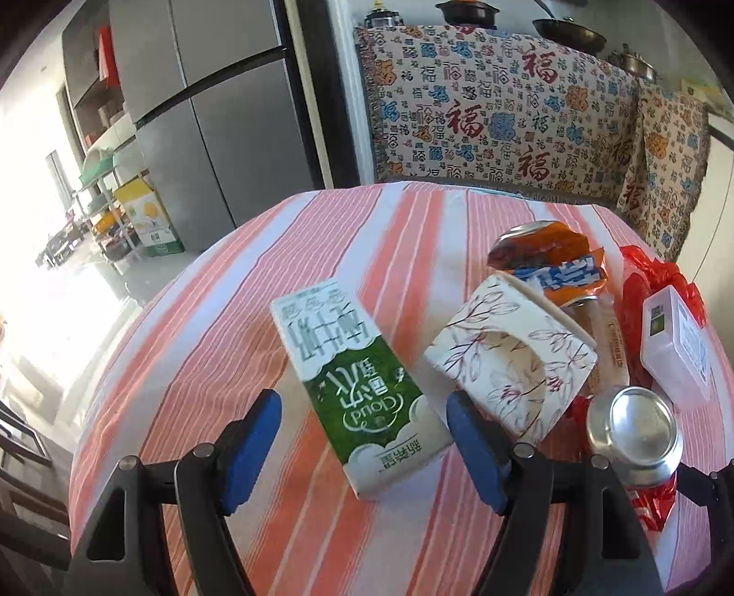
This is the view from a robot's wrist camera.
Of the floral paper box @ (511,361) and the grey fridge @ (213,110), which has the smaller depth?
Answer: The floral paper box
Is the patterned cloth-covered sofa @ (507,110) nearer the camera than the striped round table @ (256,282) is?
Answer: No
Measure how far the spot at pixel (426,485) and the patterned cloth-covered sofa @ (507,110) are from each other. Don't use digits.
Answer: Ninety-one centimetres
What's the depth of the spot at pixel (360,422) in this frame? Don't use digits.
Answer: Ten centimetres
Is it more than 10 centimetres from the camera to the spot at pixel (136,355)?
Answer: Yes
